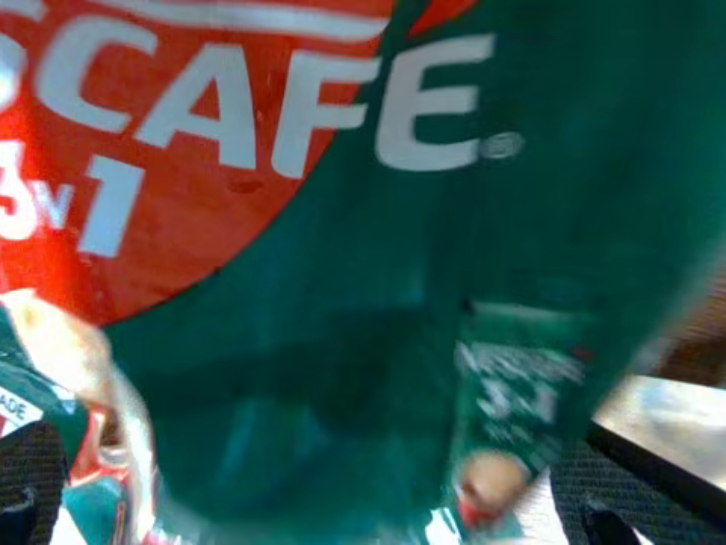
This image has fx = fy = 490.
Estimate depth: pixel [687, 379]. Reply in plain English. It's 5.9 inches away.
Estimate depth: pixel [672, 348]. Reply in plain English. It's 5.8 inches away.
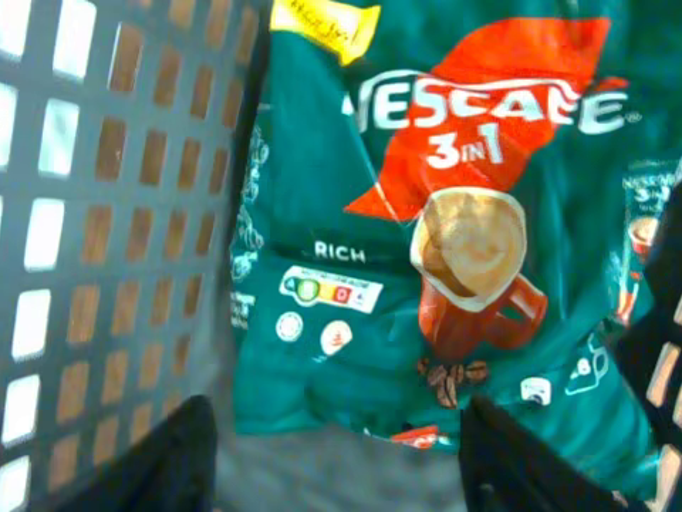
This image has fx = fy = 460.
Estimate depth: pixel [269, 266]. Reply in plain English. It's 8.3 inches away.
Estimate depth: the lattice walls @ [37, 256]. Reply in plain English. It's 7.0 inches away.
